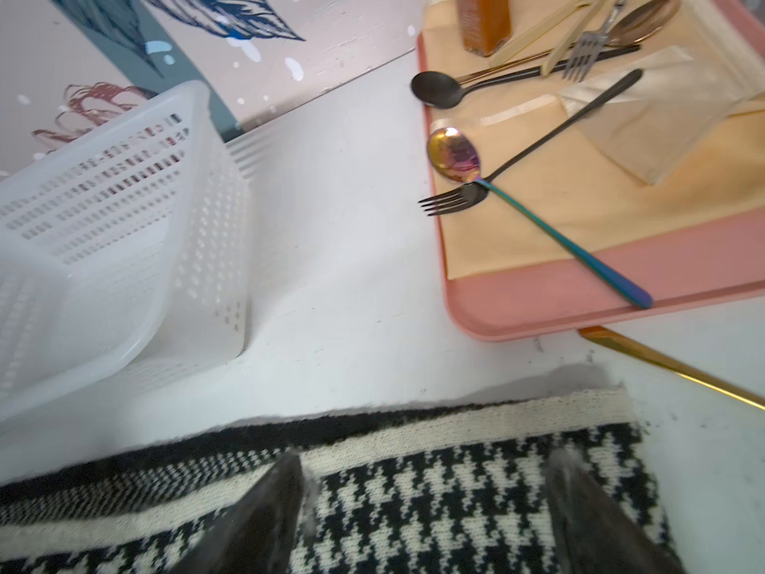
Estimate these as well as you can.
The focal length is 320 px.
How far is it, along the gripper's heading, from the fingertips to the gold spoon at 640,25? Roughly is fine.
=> 30 centimeters forward.
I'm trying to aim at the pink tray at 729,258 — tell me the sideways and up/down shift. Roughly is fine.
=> 19 centimeters to the right and 1 centimeter up in the tool frame.
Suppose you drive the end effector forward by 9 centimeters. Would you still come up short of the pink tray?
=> Yes
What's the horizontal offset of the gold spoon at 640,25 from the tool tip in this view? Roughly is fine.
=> 20 centimeters to the right, roughly.
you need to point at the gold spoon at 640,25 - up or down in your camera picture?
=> Up from the camera's view.
